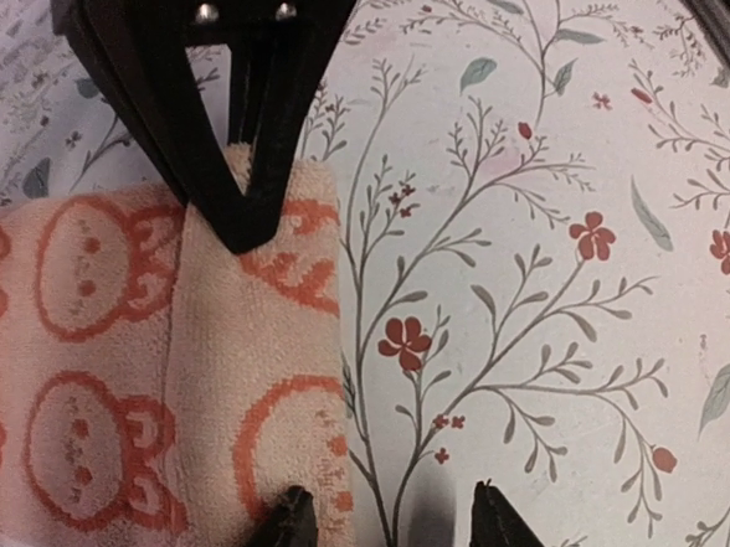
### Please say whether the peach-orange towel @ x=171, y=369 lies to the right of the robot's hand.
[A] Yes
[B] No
B

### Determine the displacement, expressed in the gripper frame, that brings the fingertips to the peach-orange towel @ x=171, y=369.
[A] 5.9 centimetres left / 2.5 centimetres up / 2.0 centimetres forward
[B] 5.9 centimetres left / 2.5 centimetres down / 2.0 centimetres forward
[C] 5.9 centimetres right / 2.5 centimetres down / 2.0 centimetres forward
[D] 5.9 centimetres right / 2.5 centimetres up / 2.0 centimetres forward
A

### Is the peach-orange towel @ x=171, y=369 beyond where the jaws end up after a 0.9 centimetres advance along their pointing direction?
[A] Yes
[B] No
A

